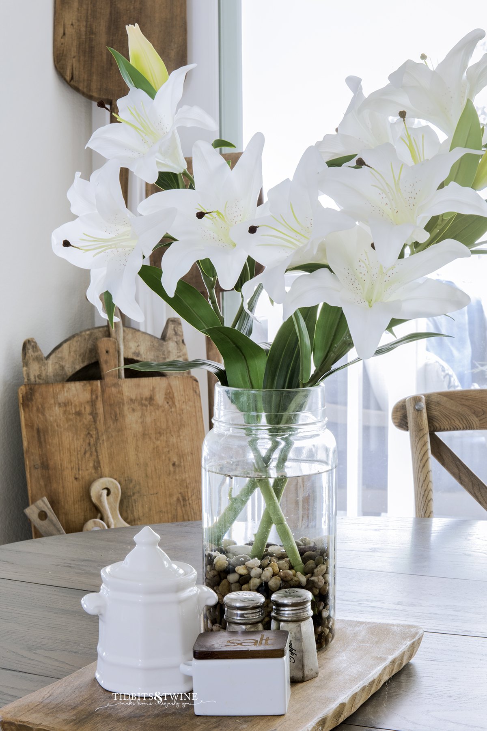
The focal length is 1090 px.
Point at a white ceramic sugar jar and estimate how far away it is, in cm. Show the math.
Position in the image: (147, 620)
Edges: (138, 693), (156, 534)
Size in the image = √((156 − 138)² + (693 − 534)²) = 160 px
Real size ≈ 16.0 cm
Depth = focal length × real size ÷ size in the image = 1090 × 16.0 ÷ 160 = 109.0 cm
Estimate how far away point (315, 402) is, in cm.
112.5
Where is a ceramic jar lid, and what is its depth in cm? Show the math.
Position in the image: (149, 564)
Edges: (103, 568), (195, 572)
Size in the image = √((195 − 103)² + (572 − 568)²) = 92 px
Real size ≈ 9.4 cm
Depth = focal length × real size ÷ size in the image = 1090 × 9.4 ÷ 92 = 111.4 cm
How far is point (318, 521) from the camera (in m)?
1.149
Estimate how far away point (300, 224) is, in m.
1.022
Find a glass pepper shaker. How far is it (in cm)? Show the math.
Position in the image: (298, 630)
Edges: (288, 588), (307, 680)
Size in the image = √((307 − 288)² + (680 − 588)²) = 94 px
Real size ≈ 9.4 cm
Depth = focal length × real size ÷ size in the image = 1090 × 9.4 ÷ 94 = 109.0 cm
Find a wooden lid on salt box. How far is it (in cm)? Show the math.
Position in the image: (240, 645)
Edges: (193, 648), (288, 642)
Size in the image = √((288 − 193)² + (648 − 642)²) = 95 px
Real size ≈ 9.1 cm
Depth = focal length × real size ÷ size in the image = 1090 × 9.1 ÷ 95 = 104.4 cm
